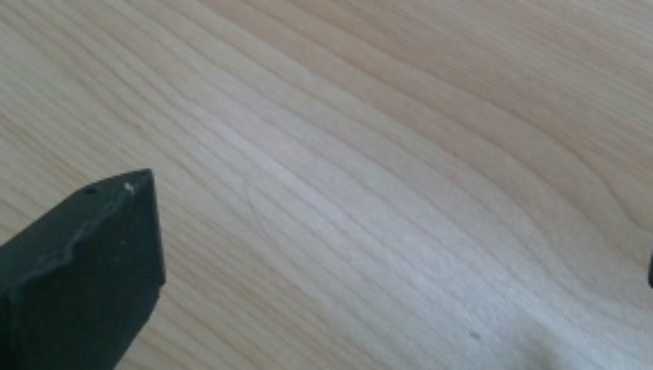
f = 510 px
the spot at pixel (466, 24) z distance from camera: 18.1 centimetres
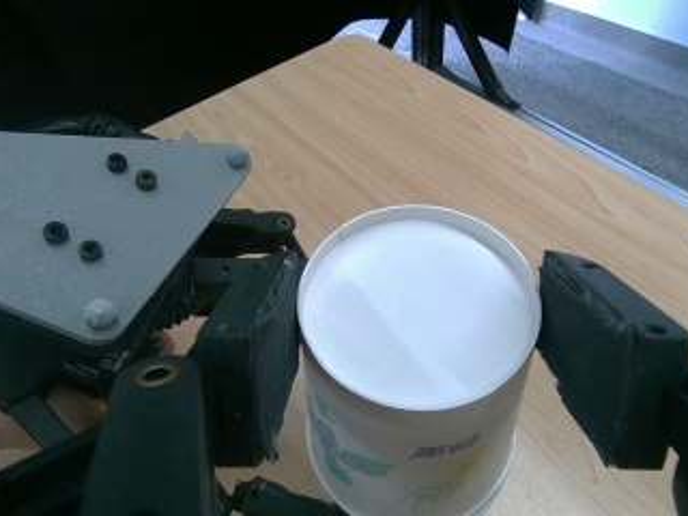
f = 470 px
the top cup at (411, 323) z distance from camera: 9.2 centimetres
